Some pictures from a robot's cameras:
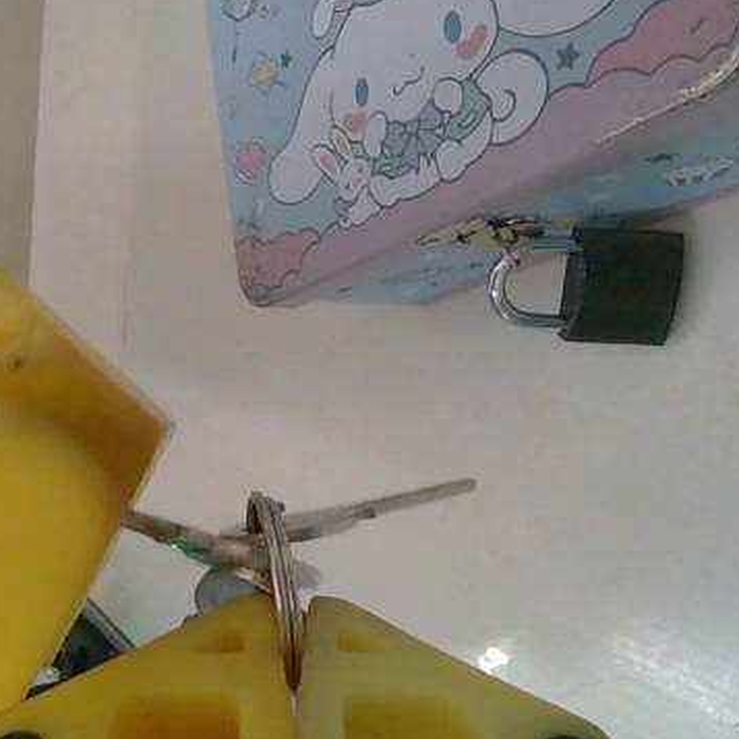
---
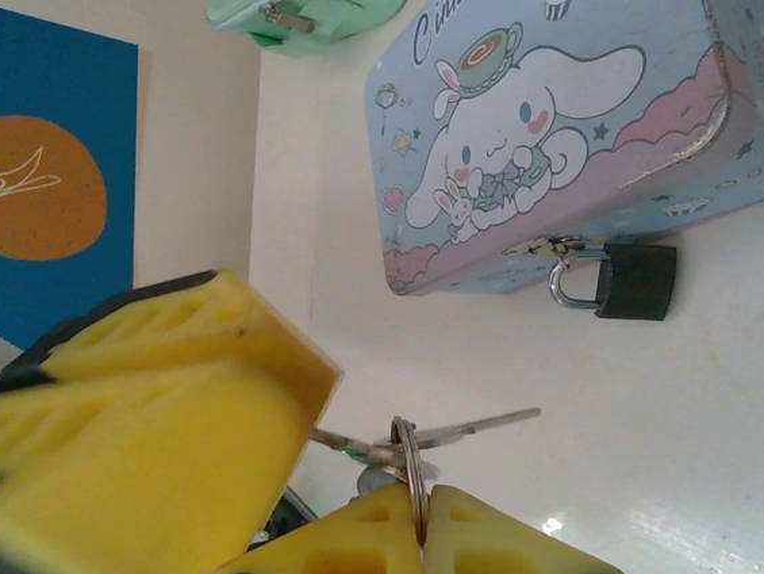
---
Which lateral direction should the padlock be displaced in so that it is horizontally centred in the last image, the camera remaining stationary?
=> left
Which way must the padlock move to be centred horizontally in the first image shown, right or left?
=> left
